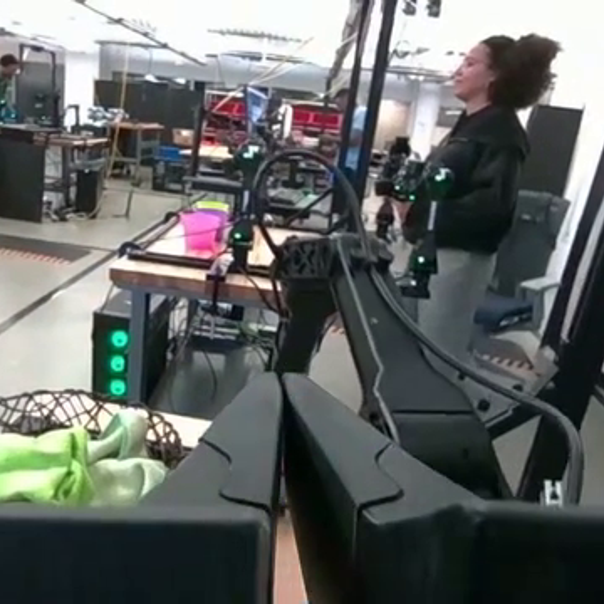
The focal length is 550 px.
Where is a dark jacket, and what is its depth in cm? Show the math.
Pixel: (484, 150)
Endpoints: (457, 249), (488, 108)
Size in pixels = sqrt((488 - 457)^2 + (249 - 108)^2) = 144 px
Actual size: about 51.2 cm
Distance = focal length * actual size / size in pixels = 550 * 51.2 / 144 = 195.6 cm
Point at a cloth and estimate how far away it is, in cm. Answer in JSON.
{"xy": [66, 468], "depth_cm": 59.2}
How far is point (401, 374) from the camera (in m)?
0.367
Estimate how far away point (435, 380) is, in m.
0.368
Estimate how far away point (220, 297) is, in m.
1.808
